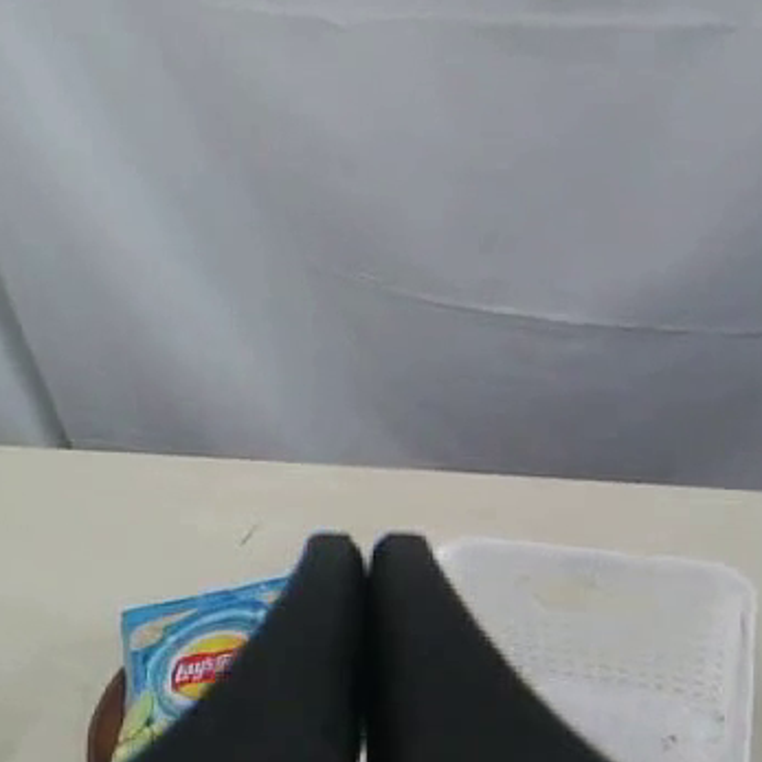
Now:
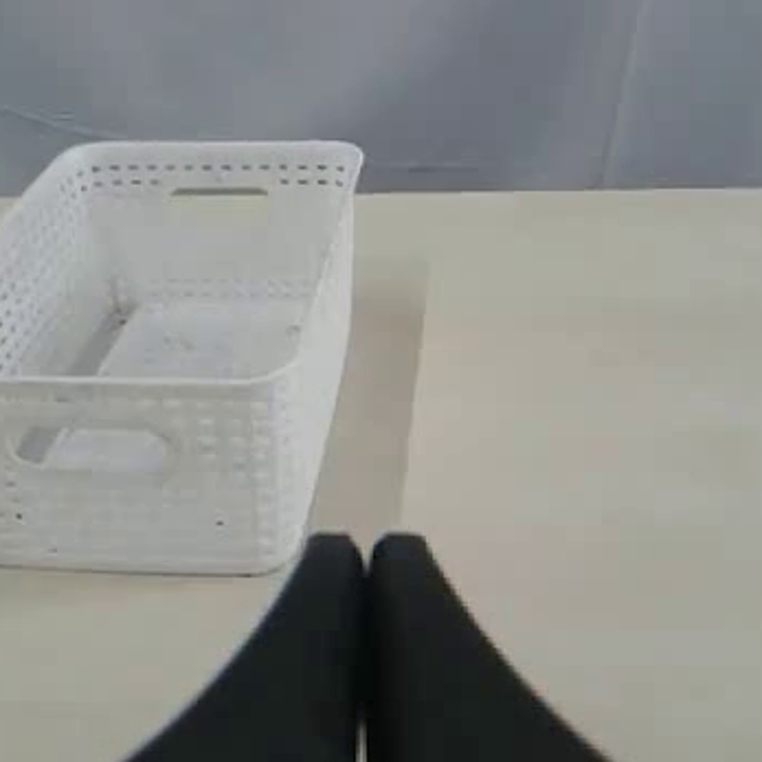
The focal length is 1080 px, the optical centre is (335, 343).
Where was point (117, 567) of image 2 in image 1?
out of view
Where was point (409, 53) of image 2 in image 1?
[748, 227]
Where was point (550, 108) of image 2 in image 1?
out of view
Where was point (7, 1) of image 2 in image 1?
[331, 192]
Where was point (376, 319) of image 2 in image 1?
[758, 719]
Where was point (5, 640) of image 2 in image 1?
out of view
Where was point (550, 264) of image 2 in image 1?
out of view
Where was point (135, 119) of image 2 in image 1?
[450, 291]
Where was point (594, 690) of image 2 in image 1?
out of view
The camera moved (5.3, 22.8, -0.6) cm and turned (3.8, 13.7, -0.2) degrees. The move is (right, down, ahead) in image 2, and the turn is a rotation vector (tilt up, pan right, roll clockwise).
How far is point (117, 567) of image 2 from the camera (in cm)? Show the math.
In image 1: out of view, so can't triangulate
Depth by eye ≈ 39.8 cm
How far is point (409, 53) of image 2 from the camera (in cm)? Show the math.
In image 1: (748, 227)
Lens distortion: small
Corrected for the turn = (748, 227) rotated by (-3.8, -13.7, 0.2) degrees = (471, 305)
Shift in y = 305 - 53 = 252 px
Pixels from centre = 305 - 343 = -38 px
Depth = (focal length * move down - pixels from centre * move ahead) / shift = (1080 * 22.8 - (-38) * (-0.6)) / 252 = (24624 - 22.8) / 252 = 24601.2 / 252 = 97.6 cm
